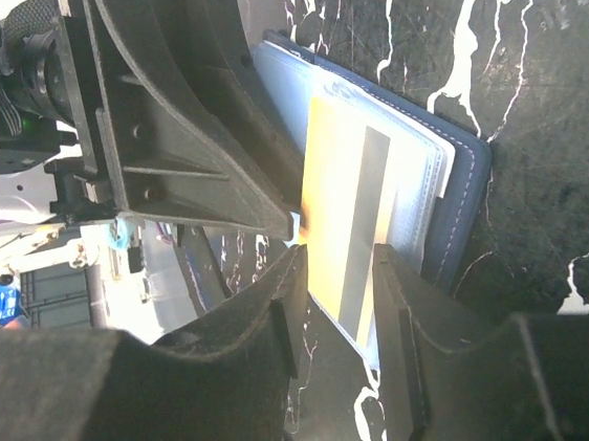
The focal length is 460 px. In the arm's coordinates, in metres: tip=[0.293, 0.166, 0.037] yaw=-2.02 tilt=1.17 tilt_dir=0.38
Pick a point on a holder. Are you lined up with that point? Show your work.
Holder: pixel (467, 179)
Where the gripper would land if it went straight down: (404, 239)
Error right in the image ≈ 0.036 m
Error up in the image ≈ 0.027 m
Image right, in the arm's axes = (cos(yaw), sin(yaw)) = (cos(-2.02), sin(-2.02)) = (-0.434, -0.901)
Image up, in the arm's axes = (-sin(yaw), cos(yaw)) = (0.901, -0.434)
Move = error right * image right + error up * image up = 0.036 * (-0.434, -0.901) + 0.027 * (0.901, -0.434) = (0.009, -0.044) m
New position = tip + move = (0.293, 0.166) + (0.009, -0.044) = (0.302, 0.122) m
Distance to move = sqrt(0.009^2 + (-0.044)^2) = 0.045 m
Lined up (within 0.02 m)? 0.045 >= 0.02, so no
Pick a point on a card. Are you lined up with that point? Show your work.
Card: pixel (335, 170)
Where the gripper would land if it went straight down: (404, 239)
Error right in the image ≈ -0.023 m
Error up in the image ≈ 0.023 m
Image right, in the arm's axes = (cos(yaw), sin(yaw)) = (cos(-2.02), sin(-2.02)) = (-0.434, -0.901)
Image up, in the arm's axes = (-sin(yaw), cos(yaw)) = (0.901, -0.434)
Move = error right * image right + error up * image up = -0.023 * (-0.434, -0.901) + 0.023 * (0.901, -0.434) = (0.031, 0.011) m
New position = tip + move = (0.293, 0.166) + (0.031, 0.011) = (0.324, 0.177) m
Distance to move = sqrt(0.031^2 + 0.011^2) = 0.033 m
Lined up (within 0.02 m)? 0.033 >= 0.02, so no
